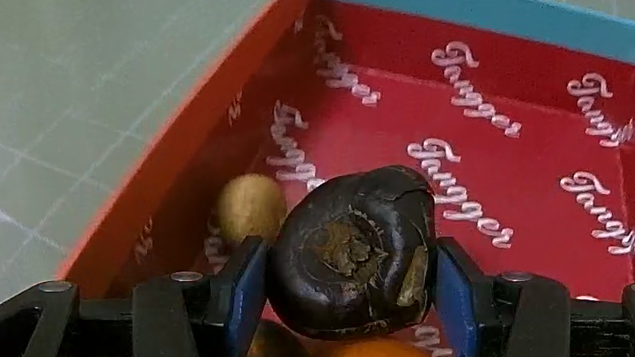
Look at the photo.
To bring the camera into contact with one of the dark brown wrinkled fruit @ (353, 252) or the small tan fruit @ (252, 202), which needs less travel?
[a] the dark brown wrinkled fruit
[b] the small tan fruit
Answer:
a
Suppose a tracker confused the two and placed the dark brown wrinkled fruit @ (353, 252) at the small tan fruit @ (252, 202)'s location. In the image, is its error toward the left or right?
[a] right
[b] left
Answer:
b
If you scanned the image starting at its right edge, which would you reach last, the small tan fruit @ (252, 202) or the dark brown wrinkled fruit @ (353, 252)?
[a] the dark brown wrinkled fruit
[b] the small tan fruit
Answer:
b
